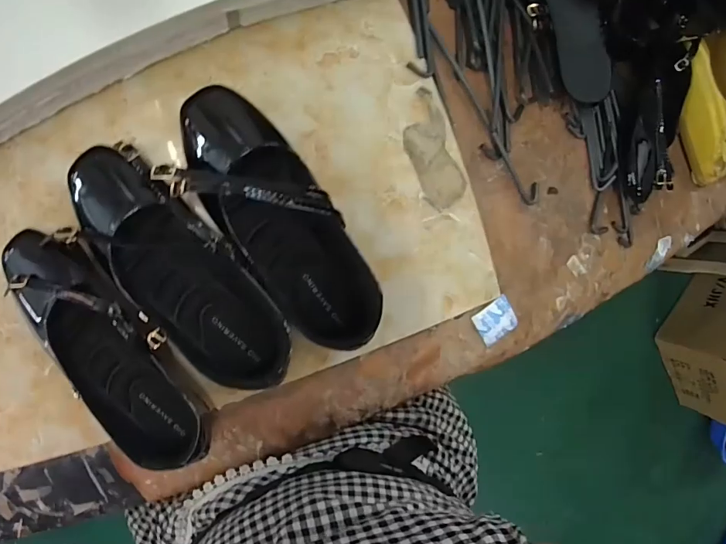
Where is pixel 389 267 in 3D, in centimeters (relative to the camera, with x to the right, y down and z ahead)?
(2.3, -0.4, 40.3)

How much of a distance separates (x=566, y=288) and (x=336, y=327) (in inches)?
10.11

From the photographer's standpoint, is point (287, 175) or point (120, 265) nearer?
point (120, 265)

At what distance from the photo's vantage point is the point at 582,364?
137.0 centimetres

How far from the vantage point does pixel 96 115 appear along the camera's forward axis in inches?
12.84

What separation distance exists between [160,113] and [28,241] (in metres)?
0.147

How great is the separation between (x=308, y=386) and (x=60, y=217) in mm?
253

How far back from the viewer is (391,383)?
414 millimetres

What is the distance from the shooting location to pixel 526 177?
44.1 cm

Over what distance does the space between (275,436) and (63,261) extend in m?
0.231

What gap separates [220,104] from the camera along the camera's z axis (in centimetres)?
33.5

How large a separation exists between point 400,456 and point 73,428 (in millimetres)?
298

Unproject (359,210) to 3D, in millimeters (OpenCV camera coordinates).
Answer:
(-2, -50, 391)

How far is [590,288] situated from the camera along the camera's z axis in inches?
18.66

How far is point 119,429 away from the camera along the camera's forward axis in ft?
1.043

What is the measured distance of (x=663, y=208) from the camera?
1.711ft

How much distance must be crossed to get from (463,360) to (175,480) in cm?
28.7

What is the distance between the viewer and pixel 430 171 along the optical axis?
403 millimetres

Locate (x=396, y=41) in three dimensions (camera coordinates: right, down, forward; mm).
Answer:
(37, -204, 387)

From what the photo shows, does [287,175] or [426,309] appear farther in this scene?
[426,309]
